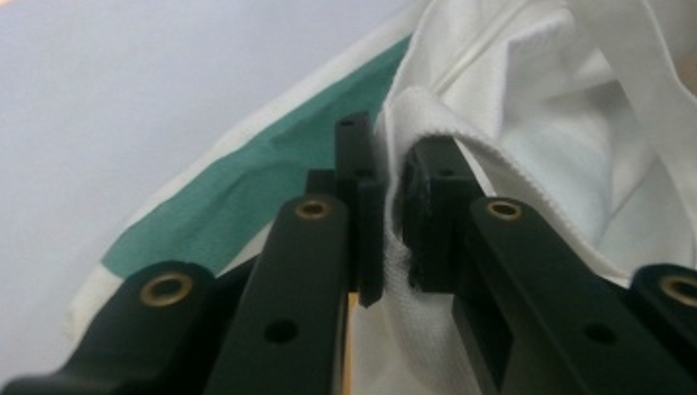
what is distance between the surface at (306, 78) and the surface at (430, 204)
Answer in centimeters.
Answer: 17cm
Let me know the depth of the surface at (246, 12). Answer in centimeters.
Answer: 26cm
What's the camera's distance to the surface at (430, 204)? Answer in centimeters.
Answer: 9cm
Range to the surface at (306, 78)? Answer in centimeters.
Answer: 24cm
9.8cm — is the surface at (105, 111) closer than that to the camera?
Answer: No
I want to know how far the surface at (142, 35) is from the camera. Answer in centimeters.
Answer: 25cm
